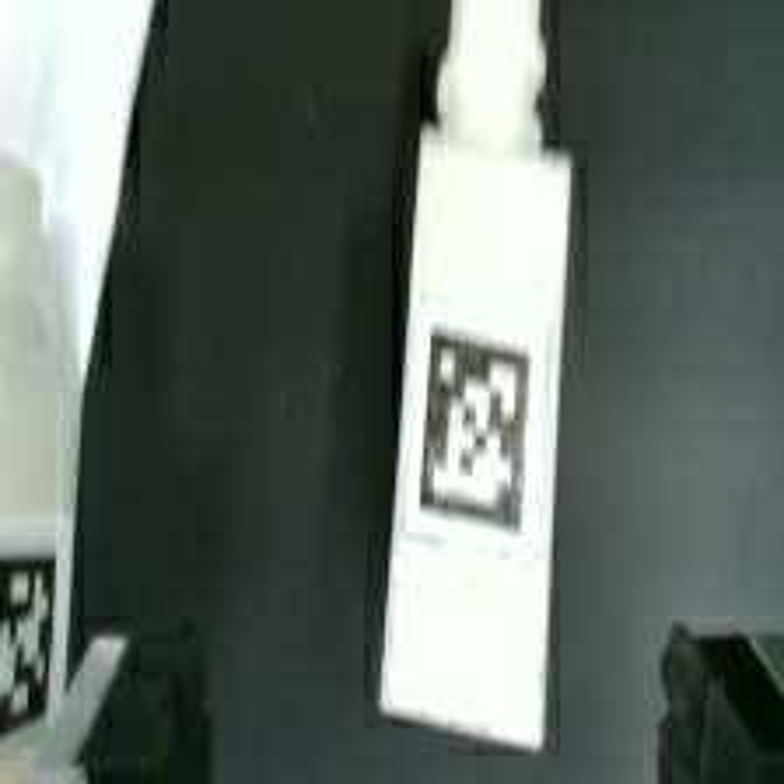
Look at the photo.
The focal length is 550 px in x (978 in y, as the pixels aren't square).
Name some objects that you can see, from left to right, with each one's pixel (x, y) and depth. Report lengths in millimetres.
1. white paper sheet: [68, 68], 142 mm
2. white rectangular tool: [467, 635], 107 mm

